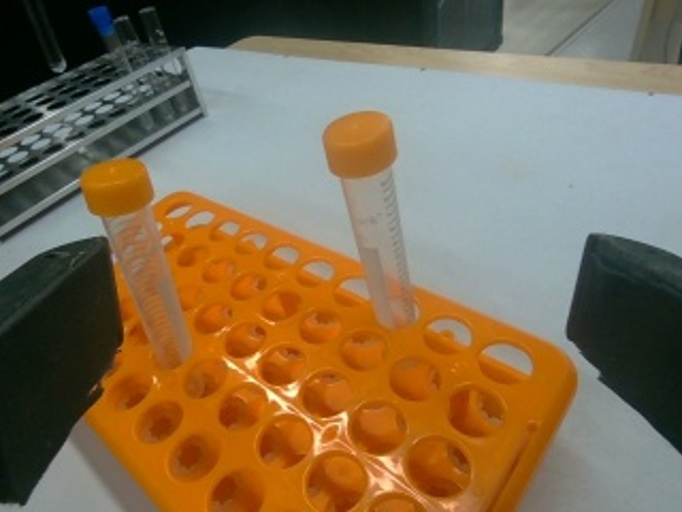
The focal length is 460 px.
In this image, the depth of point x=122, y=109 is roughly 17.0 inches.
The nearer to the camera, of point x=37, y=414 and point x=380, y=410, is point x=37, y=414.
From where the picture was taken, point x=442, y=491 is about 5.5 inches away.
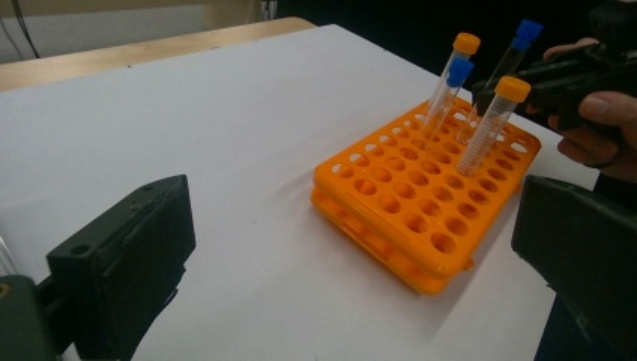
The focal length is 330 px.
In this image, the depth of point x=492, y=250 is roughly 11.3 inches.
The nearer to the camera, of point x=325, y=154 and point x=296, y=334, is point x=296, y=334.
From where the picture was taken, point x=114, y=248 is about 2.4 inches away.
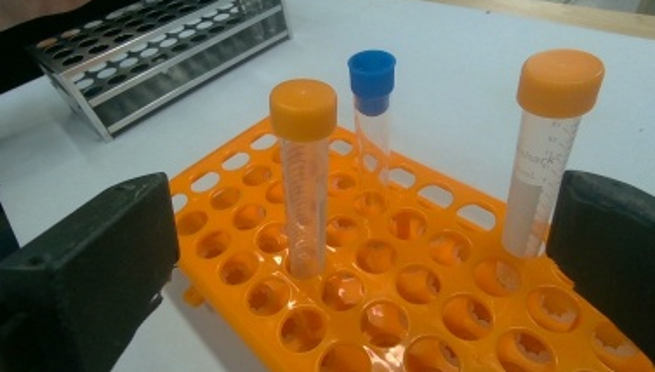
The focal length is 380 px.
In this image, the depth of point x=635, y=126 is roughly 10.4 inches.
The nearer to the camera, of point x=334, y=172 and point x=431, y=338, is point x=431, y=338.
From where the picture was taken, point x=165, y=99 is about 15.2 inches away.
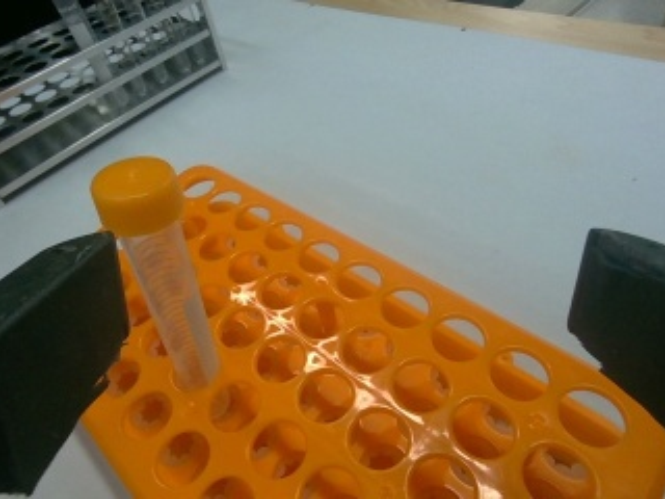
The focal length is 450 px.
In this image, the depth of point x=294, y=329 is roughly 6.7 inches.
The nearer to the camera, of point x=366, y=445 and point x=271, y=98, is point x=366, y=445.
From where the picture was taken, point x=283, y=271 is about 7.5 inches away.
